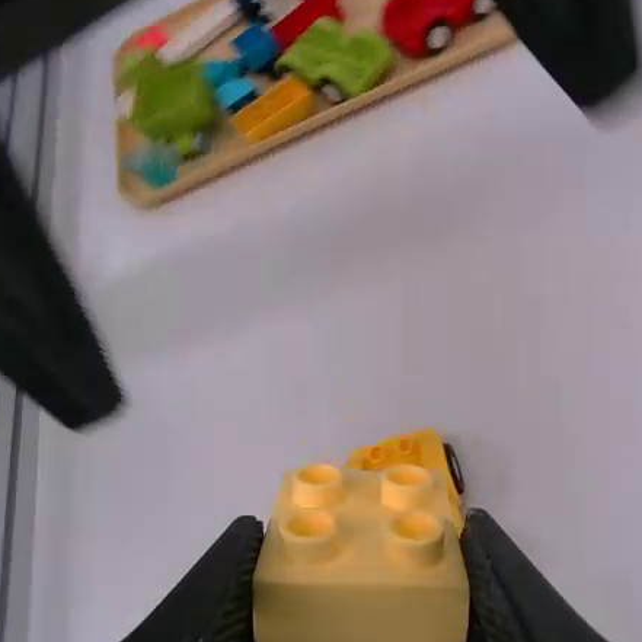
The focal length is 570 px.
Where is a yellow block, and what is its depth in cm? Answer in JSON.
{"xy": [287, 102], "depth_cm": 46.8}
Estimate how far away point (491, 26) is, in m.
0.454
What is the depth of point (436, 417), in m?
0.326
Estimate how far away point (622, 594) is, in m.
0.259
